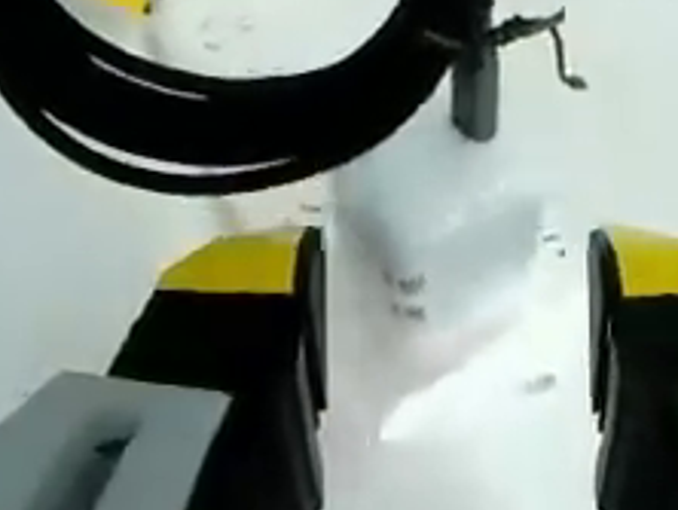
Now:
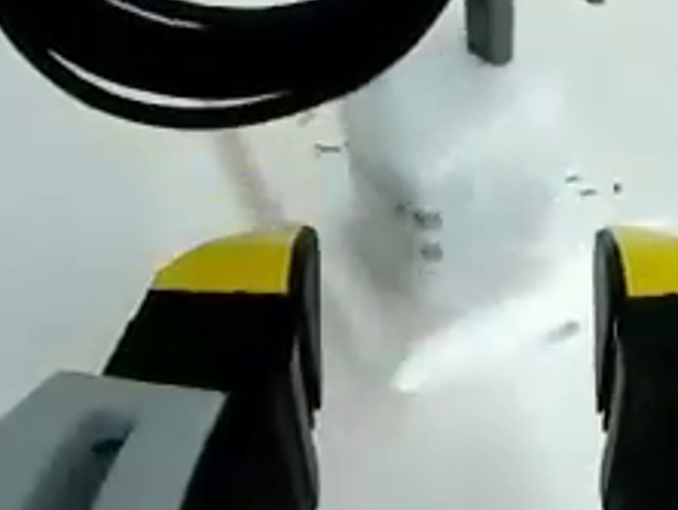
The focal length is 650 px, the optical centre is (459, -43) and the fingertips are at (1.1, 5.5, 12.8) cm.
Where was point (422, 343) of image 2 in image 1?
[406, 398]
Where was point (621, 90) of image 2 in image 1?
[604, 144]
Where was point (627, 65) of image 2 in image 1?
[613, 114]
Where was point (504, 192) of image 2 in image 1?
[484, 257]
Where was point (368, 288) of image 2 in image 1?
[352, 344]
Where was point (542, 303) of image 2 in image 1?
[521, 359]
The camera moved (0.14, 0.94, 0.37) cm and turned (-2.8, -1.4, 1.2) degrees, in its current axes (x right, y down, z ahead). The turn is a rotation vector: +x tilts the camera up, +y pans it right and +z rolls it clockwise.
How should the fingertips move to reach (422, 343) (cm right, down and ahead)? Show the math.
Same point in image 1: (406, 398)
Lens distortion: too large to triangulate
Estimated depth ~ 14.2 cm
Right of the camera ~ -0.9 cm
Down from the camera ~ 9.7 cm
From the fingertips = (right, down, depth) - fingertips = (-0.9, 9.7, 14.2) - (1.1, 5.5, 12.8) = (-2.0, 4.2, 1.4) cm
If I closed now, would that point be between the fingertips? no
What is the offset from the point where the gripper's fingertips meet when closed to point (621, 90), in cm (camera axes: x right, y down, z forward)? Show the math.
Same point in image 1: (604, 144)
Lens distortion: too large to triangulate
Estimated depth ~ 27.9 cm
Right of the camera ~ 7.2 cm
Down from the camera ~ 5.9 cm
From the fingertips = (right, down, depth) - fingertips = (7.2, 5.9, 27.9) - (1.1, 5.5, 12.8) = (6.1, 0.4, 15.1) cm
If I closed now, would that point be between the fingertips? no
